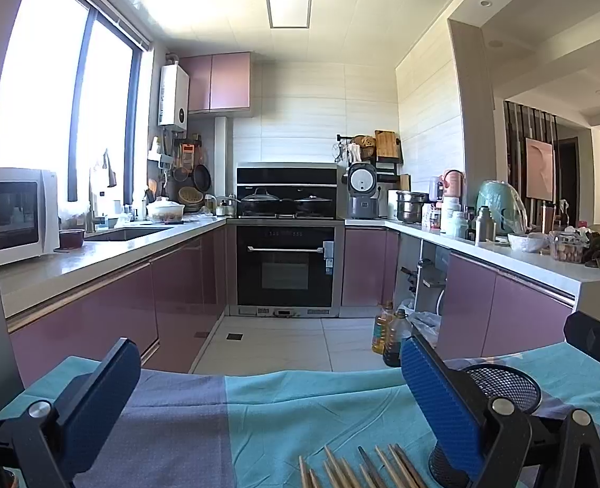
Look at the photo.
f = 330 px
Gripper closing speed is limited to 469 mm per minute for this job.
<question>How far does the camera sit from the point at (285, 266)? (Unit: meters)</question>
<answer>2.50</answer>
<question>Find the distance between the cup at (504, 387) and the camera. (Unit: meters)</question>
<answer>0.22</answer>
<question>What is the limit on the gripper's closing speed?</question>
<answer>469 mm per minute</answer>
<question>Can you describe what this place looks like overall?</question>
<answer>It's a bright kitchen with glossy purple cabinets, pale counters running along both sides and a built-in cooking unit at the far end. A large window lets in light on the left, and the right counter is crowded with containers and appliances. In the foreground, a blue and teal cloth lies beneath two gripper jaws, with some thin wooden sticks and a black mesh holder on it.</answer>
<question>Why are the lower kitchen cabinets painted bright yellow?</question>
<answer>The lower cabinets aren't yellow; they're a glossy purple.</answer>
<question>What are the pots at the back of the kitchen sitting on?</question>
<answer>They're sitting on the stovetop above the built-in oven.</answer>
